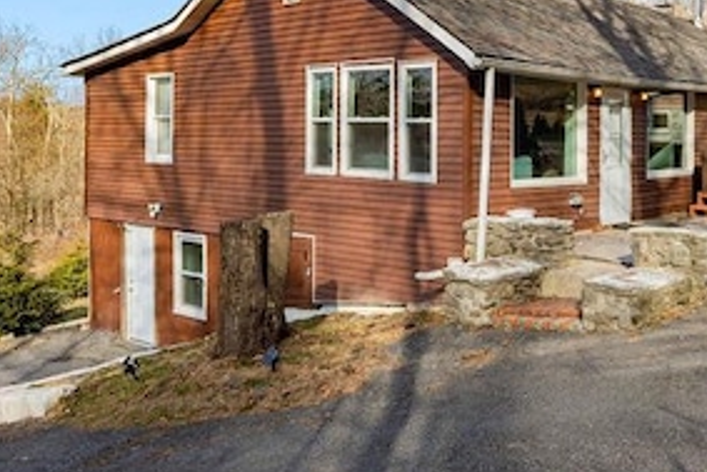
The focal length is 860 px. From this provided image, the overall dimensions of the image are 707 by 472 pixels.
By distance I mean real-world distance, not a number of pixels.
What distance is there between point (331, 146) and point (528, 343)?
554 centimetres

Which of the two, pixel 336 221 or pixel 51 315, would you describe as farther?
pixel 51 315

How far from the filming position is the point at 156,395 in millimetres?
8346

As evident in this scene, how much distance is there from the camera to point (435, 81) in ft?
35.7

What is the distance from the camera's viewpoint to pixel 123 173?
17297 mm

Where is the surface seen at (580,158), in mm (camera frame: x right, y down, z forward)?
(3266, -1117, 11920)

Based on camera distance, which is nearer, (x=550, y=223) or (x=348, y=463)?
(x=348, y=463)

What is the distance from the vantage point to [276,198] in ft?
44.8

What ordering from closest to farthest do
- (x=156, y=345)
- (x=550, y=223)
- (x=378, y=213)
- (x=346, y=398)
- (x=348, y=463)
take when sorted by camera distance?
1. (x=348, y=463)
2. (x=346, y=398)
3. (x=550, y=223)
4. (x=378, y=213)
5. (x=156, y=345)

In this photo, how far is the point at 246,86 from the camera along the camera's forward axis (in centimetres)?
1412

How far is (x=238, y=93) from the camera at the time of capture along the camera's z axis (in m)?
14.3

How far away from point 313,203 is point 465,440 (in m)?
7.62

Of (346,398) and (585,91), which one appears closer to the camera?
(346,398)

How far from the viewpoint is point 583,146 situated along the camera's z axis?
11.9 m

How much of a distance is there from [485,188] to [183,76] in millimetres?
7353

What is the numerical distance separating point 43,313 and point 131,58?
16.4 feet

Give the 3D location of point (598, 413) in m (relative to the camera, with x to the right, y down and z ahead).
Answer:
(1.67, 1.21, 5.69)

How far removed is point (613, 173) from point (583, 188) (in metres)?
0.75

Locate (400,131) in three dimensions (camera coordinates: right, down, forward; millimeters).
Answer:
(655, -1401, 11392)

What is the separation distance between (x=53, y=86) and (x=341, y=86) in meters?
31.5

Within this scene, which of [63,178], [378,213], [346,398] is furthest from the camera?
[63,178]

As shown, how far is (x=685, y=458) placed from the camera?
183 inches

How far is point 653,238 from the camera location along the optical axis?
8.80m
